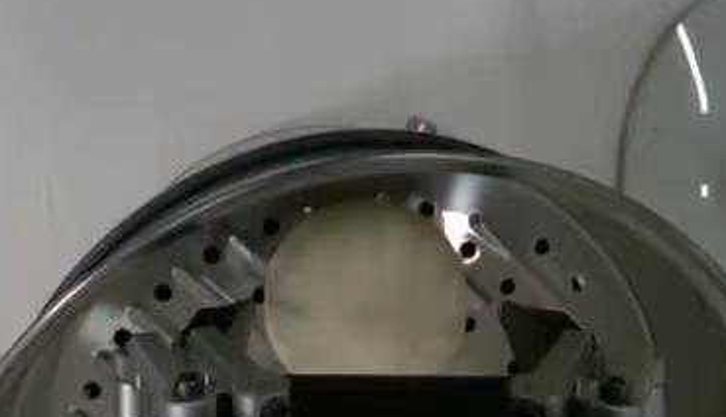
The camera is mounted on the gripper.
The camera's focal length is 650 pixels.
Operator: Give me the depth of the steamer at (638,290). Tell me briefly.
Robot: Looks like 288 mm.
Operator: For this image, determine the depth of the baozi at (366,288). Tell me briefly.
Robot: Approximately 247 mm.
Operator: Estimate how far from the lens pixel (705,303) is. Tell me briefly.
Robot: Its depth is about 222 mm.
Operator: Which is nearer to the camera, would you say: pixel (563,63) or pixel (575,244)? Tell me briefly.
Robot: Pixel (575,244) is nearer.
